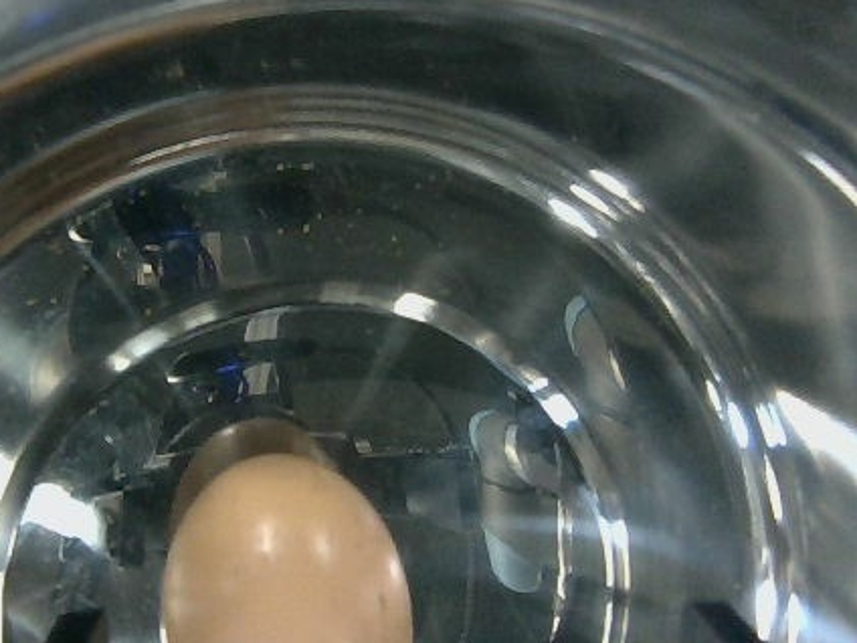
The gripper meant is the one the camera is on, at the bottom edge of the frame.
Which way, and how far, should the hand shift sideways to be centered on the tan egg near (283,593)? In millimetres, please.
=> Something like 17 mm left.
